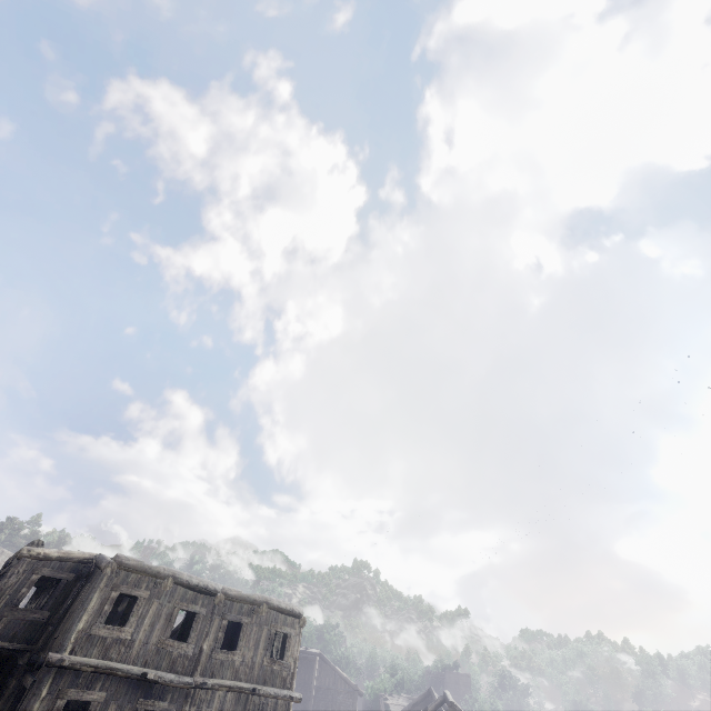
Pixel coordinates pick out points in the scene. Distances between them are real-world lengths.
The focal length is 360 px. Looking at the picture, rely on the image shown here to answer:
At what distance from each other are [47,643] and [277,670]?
8.49 metres

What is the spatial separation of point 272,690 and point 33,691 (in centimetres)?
823

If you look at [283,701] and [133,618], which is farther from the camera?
[283,701]

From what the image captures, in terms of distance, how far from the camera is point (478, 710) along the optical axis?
49406mm

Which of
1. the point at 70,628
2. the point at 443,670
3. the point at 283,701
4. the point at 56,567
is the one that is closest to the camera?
the point at 70,628

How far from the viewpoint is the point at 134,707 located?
11.6 m

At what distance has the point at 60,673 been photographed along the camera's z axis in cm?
1075

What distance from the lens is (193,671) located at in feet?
42.8

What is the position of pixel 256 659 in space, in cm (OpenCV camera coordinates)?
(-409, 1250, 1462)

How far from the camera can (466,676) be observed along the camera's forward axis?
5881 centimetres

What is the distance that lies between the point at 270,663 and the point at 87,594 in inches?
307

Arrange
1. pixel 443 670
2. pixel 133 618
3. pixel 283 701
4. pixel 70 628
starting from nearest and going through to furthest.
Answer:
pixel 70 628, pixel 133 618, pixel 283 701, pixel 443 670

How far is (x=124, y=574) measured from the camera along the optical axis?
510 inches

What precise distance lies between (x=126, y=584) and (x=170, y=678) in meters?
3.52

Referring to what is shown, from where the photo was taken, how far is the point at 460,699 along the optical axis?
56.8 meters

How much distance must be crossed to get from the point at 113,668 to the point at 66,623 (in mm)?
2157

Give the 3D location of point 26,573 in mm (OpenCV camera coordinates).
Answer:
(-11843, 7848, 12781)

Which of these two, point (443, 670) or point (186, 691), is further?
point (443, 670)

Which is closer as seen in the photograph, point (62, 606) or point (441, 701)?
point (62, 606)

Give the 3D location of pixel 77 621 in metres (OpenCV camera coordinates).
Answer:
(-9.01, 8.62, 11.52)

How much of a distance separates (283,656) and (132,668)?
6157 mm

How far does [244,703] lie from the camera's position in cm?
1365

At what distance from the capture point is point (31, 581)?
12742 mm
